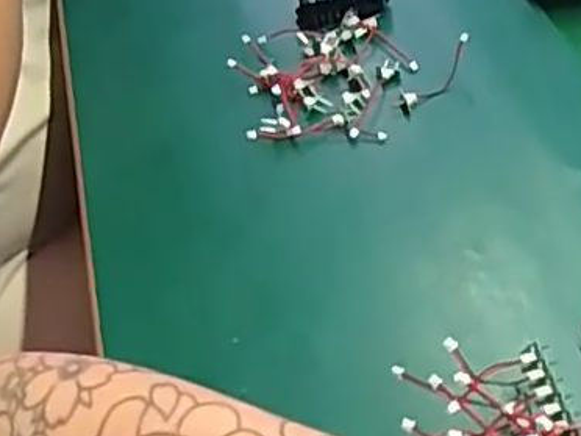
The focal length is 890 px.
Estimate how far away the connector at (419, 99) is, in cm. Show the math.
Endpoints: (398, 106), (469, 37)
Real size ≈ 5.8 cm
Size in the image = √((469 - 398)² + (106 - 37)²) = 99 px
Depth = focal length · real size / size in the image = 890 · 5.8 / 99 = 52.1 cm
